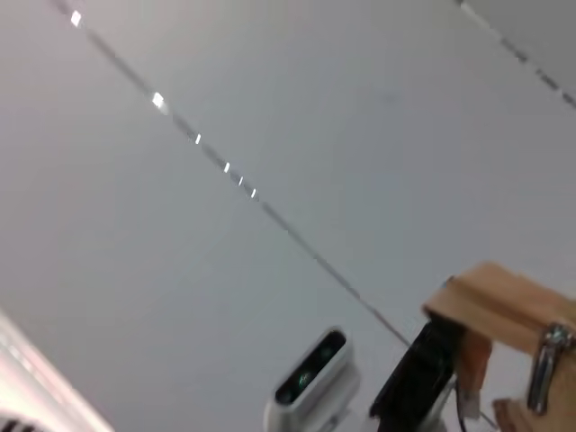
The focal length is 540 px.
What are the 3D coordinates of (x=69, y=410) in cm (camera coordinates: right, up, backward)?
(-32.7, -28.2, -80.1)

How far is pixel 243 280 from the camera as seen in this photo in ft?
2.61

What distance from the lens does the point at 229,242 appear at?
31.57 inches

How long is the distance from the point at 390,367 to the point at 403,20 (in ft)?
1.65

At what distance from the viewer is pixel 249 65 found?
823 millimetres

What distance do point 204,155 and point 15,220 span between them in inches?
11.84

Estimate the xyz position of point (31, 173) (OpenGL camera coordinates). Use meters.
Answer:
(-0.398, 0.067, -0.832)

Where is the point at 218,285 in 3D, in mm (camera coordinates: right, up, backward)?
(-111, -100, -797)

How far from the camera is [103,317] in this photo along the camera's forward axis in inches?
31.70

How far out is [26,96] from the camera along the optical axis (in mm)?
844

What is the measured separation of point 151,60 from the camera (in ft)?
2.74

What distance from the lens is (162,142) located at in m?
0.82

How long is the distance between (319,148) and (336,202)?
86 mm

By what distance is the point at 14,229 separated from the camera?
0.83m

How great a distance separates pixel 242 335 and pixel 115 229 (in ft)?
0.81

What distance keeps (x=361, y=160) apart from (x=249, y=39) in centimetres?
25.1

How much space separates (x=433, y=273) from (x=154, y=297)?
0.41 metres

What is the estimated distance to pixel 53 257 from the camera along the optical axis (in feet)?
2.69
